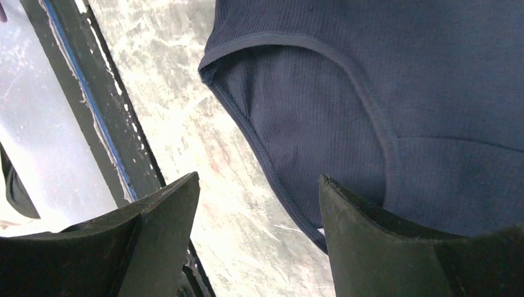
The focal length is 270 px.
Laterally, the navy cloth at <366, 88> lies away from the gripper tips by 5.5 cm right.
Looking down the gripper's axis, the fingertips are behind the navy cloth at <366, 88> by 2.6 cm.
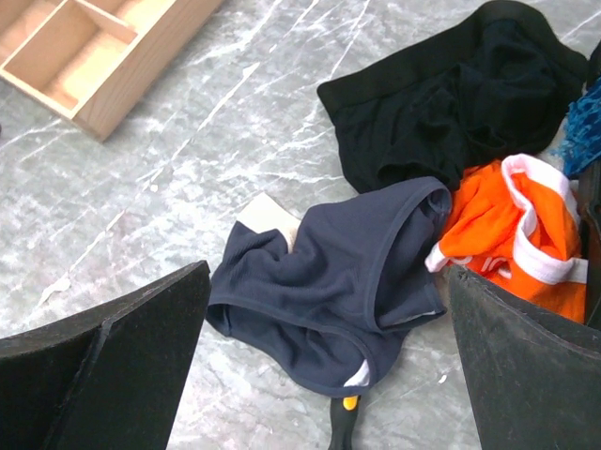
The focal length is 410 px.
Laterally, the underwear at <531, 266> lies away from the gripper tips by 12.8 cm right.
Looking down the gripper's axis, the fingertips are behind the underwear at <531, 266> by 6.5 cm.
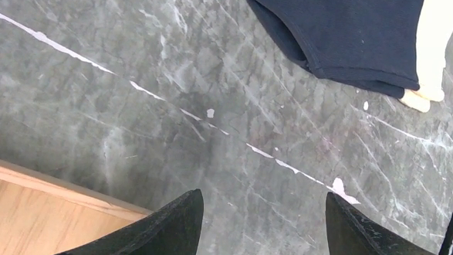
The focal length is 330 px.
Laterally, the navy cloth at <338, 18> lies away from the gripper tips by 5.8 cm right.
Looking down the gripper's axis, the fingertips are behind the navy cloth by 20.3 cm.
